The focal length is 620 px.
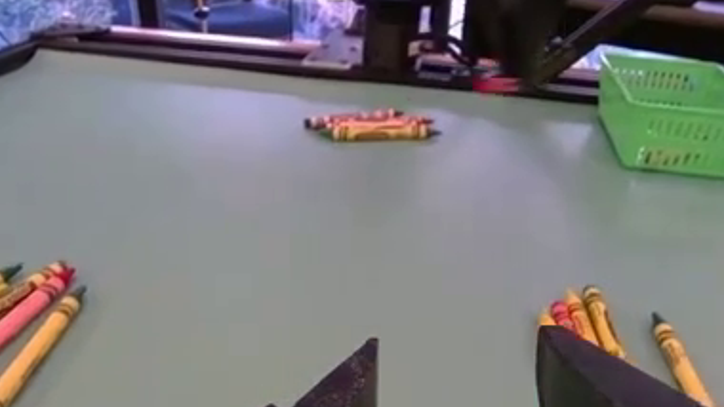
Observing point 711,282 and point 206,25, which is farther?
point 206,25

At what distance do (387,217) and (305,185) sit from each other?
6.8 cm

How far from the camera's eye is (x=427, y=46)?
667 mm

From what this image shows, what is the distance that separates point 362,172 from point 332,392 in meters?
0.372

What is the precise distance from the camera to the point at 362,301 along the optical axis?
31.0cm

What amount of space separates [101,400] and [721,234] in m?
0.372

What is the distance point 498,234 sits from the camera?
14.80 inches

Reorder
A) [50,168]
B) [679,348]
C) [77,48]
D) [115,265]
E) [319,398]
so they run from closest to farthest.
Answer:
[319,398]
[679,348]
[115,265]
[50,168]
[77,48]

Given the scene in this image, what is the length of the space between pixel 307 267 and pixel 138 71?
386 mm

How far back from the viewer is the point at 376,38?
0.624 m

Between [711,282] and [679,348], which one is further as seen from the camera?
[711,282]

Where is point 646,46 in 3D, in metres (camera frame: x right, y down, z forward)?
(0.380, -0.209, 0.822)

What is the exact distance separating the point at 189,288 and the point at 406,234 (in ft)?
0.426

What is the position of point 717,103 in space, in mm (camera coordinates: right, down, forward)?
(309, -87, 529)

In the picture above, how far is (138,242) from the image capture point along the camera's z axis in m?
0.348

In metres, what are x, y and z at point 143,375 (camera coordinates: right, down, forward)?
(-0.091, 0.072, 0.256)

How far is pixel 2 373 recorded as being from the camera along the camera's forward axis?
24.3 cm

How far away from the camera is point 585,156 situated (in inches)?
19.42

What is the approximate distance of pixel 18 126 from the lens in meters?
0.489

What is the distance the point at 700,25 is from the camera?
2.575ft

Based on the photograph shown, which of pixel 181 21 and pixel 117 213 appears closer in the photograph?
pixel 117 213

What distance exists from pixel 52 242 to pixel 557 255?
28.5cm

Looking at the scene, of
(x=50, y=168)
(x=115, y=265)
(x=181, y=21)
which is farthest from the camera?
(x=181, y=21)
